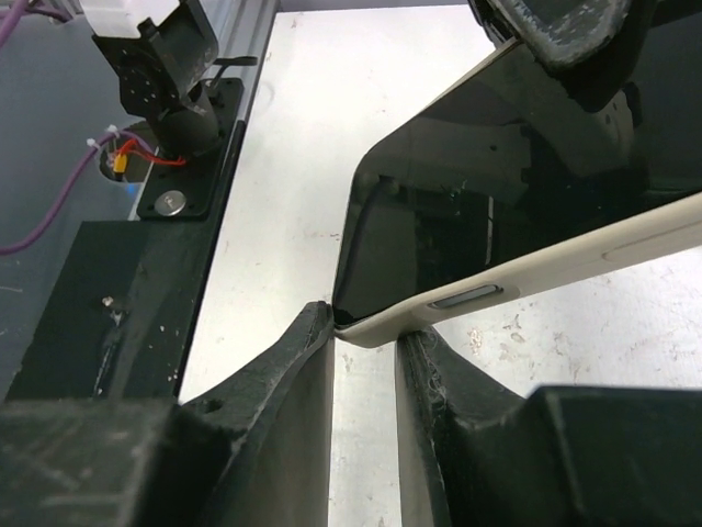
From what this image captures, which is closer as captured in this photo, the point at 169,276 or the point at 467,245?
the point at 467,245

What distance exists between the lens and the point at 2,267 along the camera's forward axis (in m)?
0.452

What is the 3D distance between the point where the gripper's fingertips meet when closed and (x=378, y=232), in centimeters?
2.9

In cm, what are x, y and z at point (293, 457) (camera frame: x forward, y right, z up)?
(7.7, -0.9, -3.1)

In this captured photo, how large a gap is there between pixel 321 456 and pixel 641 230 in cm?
8.4

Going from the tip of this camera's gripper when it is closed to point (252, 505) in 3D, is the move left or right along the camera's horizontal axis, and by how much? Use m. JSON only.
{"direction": "left", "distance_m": 0.017}

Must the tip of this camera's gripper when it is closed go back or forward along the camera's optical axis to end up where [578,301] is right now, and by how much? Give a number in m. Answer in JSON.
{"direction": "forward", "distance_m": 0.222}

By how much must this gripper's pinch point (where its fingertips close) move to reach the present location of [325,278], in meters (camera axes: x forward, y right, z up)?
(0.260, -0.026, 0.005)

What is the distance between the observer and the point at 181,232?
449mm

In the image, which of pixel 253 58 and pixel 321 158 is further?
pixel 253 58

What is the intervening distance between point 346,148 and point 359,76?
0.116 m

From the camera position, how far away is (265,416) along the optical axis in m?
0.069

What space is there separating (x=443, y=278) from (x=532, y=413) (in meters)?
0.072

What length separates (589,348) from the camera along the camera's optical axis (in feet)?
1.150

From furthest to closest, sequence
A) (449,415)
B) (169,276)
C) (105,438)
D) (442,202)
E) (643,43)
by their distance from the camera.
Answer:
1. (169,276)
2. (442,202)
3. (643,43)
4. (449,415)
5. (105,438)

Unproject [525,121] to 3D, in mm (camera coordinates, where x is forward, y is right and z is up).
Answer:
(109, 41, 33)

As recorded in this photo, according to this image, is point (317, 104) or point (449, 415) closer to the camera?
point (449, 415)

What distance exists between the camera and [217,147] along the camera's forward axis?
493 millimetres

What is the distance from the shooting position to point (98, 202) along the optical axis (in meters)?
0.482

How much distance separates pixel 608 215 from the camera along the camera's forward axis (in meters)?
0.081

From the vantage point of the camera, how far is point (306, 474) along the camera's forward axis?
0.295 feet

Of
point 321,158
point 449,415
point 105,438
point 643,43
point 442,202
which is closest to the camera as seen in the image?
point 105,438

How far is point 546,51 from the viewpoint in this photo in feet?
0.331

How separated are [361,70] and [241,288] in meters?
0.302

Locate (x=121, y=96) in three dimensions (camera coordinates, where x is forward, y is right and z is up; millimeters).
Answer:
(421, -199, 145)

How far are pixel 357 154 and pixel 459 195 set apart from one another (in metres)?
0.378
